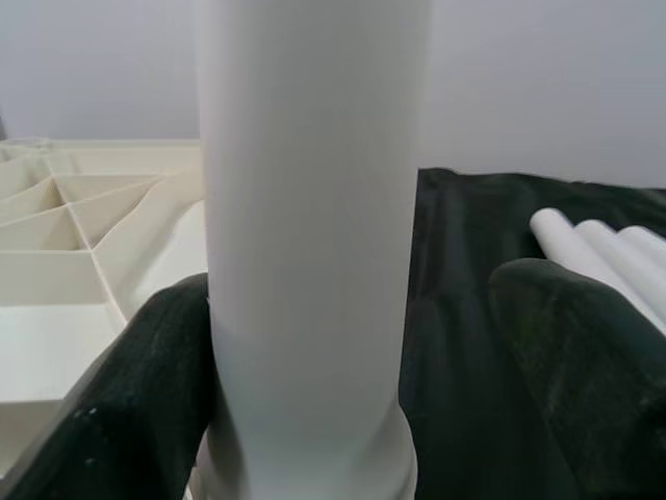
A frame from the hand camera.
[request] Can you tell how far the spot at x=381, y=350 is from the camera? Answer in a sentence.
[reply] The distance between the lens and the spot at x=381, y=350 is 7 centimetres.
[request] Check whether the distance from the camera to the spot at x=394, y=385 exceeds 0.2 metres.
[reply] No
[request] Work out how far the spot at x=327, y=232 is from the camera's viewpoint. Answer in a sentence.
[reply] The estimated depth of the spot at x=327, y=232 from the camera is 6 centimetres.
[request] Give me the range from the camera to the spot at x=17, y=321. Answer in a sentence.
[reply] Measured from the camera, the spot at x=17, y=321 is 23 centimetres away.
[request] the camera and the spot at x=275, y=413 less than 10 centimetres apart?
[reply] Yes
